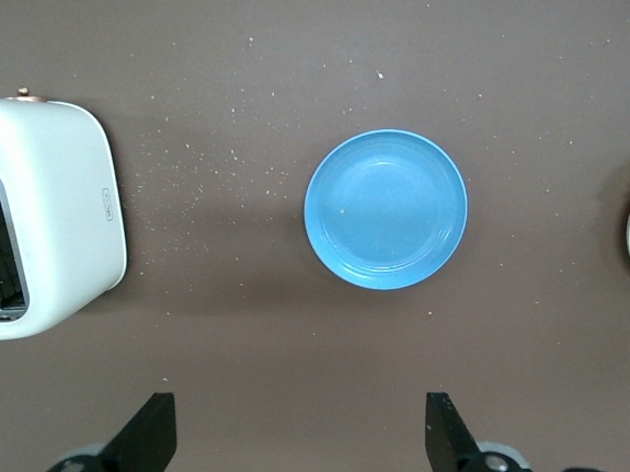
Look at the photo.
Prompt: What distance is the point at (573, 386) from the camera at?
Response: about 23.4 in

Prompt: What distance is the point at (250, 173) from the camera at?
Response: about 20.8 in

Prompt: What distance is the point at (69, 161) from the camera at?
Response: about 16.8 in

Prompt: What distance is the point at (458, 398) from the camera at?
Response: about 23.7 in

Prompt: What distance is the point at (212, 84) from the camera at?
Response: about 19.9 in

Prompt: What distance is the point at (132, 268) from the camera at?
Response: about 22.1 in

